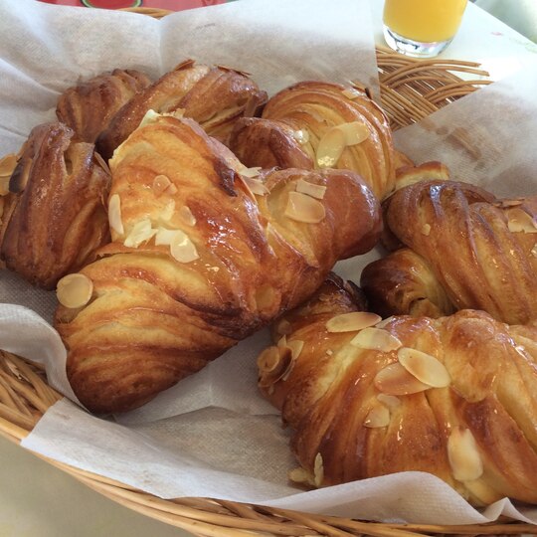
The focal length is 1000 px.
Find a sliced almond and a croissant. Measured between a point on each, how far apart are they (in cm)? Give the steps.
Sliced almond: pixel (352, 321), depth: about 36.5 cm
Croissant: pixel (199, 259), depth: about 34.7 cm
Difference across the image: about 5.9 cm
Depth difference = 36.5 - 34.7 = 1.8 cm
Straight-line distance = sqrt(difference across the image^2 + depth difference^2) = sqrt(5.9^2 + 1.8^2) = 6.2 cm
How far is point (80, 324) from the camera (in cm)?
35.7
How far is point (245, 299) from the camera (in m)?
0.348
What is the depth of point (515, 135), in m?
0.465
